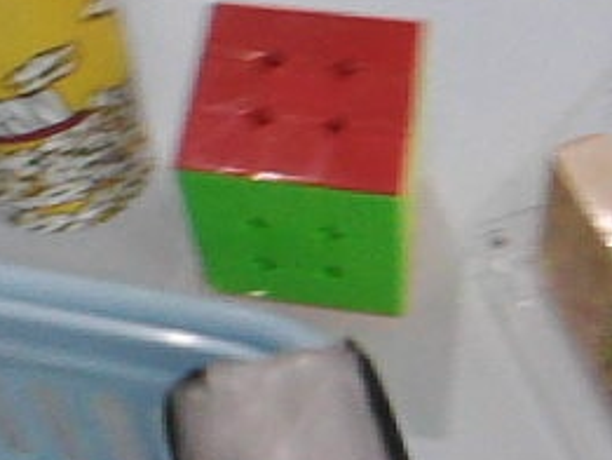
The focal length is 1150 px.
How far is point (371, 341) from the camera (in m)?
0.505
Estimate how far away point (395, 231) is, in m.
0.447
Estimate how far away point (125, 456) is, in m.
0.347
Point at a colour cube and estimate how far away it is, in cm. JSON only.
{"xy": [301, 127], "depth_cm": 44.2}
